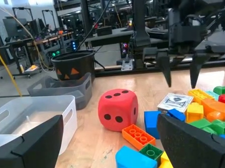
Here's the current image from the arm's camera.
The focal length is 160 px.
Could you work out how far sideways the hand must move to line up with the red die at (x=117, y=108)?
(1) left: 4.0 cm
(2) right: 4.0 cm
2
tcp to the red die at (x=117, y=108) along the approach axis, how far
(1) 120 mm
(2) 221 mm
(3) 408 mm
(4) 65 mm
2
